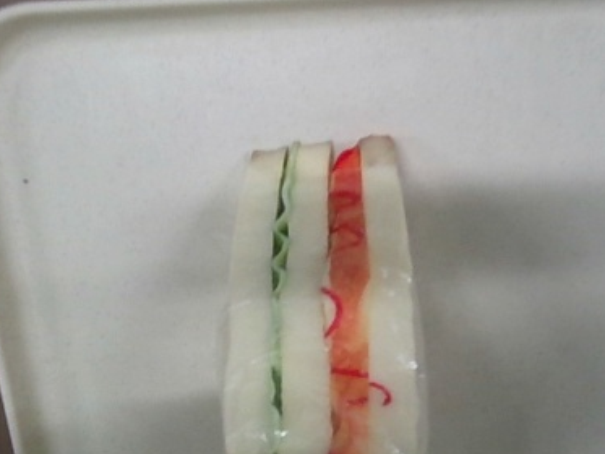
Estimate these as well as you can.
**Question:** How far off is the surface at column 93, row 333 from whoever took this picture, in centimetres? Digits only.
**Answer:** 22.6

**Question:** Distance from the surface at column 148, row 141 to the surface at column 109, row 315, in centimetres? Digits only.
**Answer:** 6.2

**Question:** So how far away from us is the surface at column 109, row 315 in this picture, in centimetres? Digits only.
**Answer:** 22.4

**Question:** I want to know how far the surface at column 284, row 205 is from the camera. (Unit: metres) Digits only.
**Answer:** 0.192

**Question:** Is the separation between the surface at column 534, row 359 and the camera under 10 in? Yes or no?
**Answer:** Yes.

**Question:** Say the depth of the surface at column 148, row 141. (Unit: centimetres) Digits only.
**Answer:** 21.3

